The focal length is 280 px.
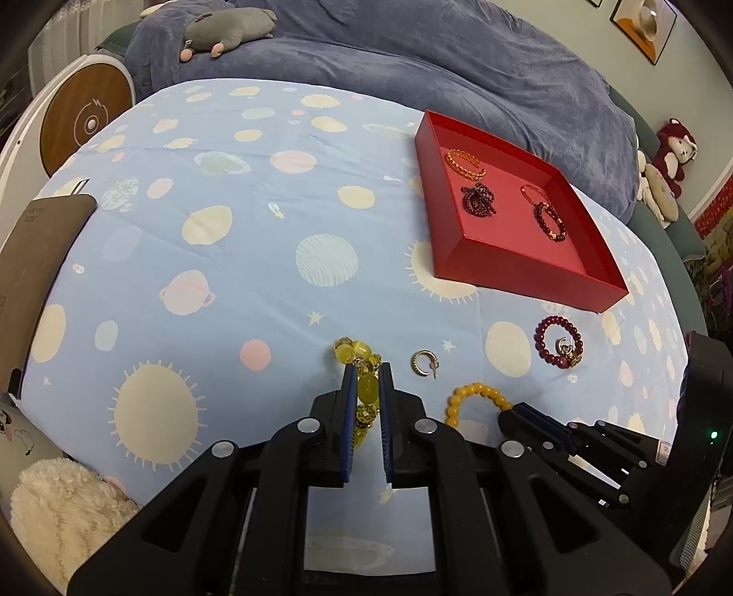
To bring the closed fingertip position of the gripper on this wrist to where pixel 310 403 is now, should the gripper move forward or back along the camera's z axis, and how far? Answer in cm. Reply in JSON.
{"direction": "forward", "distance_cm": 2.1}

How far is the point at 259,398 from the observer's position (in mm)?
146

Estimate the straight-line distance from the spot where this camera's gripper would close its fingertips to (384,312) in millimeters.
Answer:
68

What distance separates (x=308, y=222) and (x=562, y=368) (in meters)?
0.257

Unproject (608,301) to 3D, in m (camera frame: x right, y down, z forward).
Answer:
(0.273, 0.004, 0.233)

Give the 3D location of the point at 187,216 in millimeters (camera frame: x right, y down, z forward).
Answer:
(-151, -69, 195)

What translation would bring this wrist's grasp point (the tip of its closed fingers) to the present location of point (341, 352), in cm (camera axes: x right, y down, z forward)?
(-1.5, -0.3, 3.0)

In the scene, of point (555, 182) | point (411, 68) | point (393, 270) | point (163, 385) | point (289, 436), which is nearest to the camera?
point (289, 436)

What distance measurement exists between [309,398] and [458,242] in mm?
138

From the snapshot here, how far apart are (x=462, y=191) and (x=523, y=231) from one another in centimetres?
8.7

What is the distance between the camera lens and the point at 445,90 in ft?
2.333

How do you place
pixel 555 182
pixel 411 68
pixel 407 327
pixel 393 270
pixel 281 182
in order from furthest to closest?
pixel 411 68
pixel 555 182
pixel 281 182
pixel 393 270
pixel 407 327

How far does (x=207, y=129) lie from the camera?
0.875ft

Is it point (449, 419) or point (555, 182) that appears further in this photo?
point (555, 182)

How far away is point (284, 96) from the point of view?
0.349 meters

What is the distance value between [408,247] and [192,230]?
7.03 inches

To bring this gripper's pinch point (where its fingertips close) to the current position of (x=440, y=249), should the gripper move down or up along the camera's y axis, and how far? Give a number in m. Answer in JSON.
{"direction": "up", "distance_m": 0.073}

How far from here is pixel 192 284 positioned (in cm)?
16.8

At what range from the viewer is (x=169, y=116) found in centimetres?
27.5

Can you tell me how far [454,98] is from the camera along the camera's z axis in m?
0.710

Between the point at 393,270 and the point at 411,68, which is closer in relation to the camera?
the point at 393,270

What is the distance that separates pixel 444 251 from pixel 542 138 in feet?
3.216

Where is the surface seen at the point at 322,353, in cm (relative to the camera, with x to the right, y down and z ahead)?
(-2.7, 3.4, 16.8)

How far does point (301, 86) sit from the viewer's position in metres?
0.382

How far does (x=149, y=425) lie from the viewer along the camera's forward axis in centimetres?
11.6

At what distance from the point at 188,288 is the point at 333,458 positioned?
0.521 ft

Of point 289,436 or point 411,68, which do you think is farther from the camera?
point 411,68
